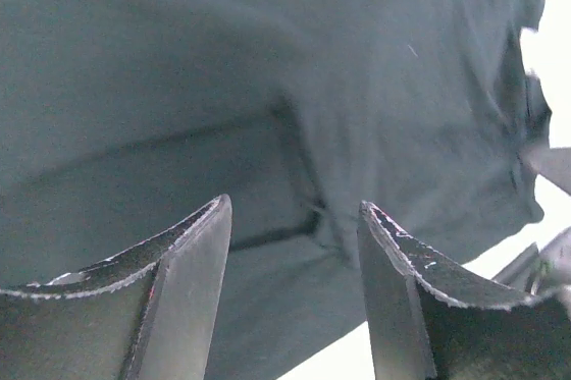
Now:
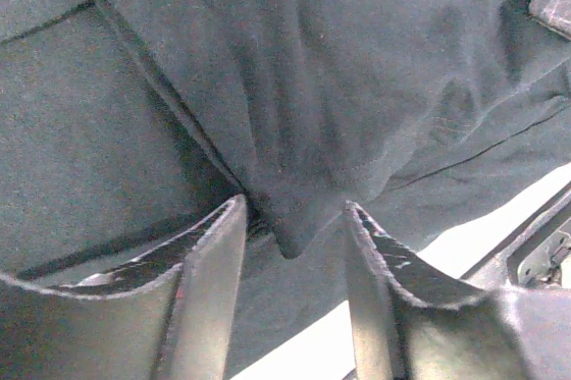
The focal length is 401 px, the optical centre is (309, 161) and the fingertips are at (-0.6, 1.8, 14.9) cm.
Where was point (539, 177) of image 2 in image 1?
[497, 243]
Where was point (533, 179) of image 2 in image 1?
[493, 243]
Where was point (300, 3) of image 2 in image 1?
[375, 110]
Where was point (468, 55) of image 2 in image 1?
[459, 154]
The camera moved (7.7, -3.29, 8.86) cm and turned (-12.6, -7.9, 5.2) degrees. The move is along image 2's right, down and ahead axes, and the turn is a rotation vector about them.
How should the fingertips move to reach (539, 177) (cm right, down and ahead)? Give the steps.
Same point in image 1: (497, 243)
Lens distortion: small
With the camera's turn undone = (497, 243) rotated by (12.6, 7.9, -5.2) degrees = (569, 136)
Disparity in y = 136 - 177 = -41 px
Pixels from centre = 136 - 161 = -25 px
Depth = (focal length · move down - pixels from centre · move ahead) / disparity = (401 · (-3.29) - (-25) · 8.86) / (-41) = (-1319.29 - (-221.5)) / (-41) = -1097.79 / (-41) = 26.8 cm
Right of the camera ≈ 15.6 cm
Down from the camera ≈ 1.1 cm
Offset = (right, down, depth) - fingertips = (15.6, 1.1, 26.8) - (-0.6, 1.8, 14.9) = (16.2, -0.7, 11.9) cm
If I closed now, would that point be between the fingertips? no
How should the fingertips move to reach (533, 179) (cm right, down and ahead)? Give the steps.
Same point in image 1: (493, 243)
Lens distortion: small
With the camera's turn undone = (493, 243) rotated by (12.6, 7.9, -5.2) degrees = (564, 136)
Disparity in y = 136 - 179 = -43 px
Pixels from centre = 136 - 161 = -25 px
Depth = (focal length · move down - pixels from centre · move ahead) / disparity = (401 · (-3.29) - (-25) · 8.86) / (-43) = (-1319.29 - (-221.5)) / (-43) = -1097.79 / (-43) = 25.5 cm
Right of the camera ≈ 14.4 cm
Down from the camera ≈ 1.2 cm
Offset = (right, down, depth) - fingertips = (14.4, 1.2, 25.5) - (-0.6, 1.8, 14.9) = (15.0, -0.6, 10.6) cm
If I closed now, would that point be between the fingertips? no
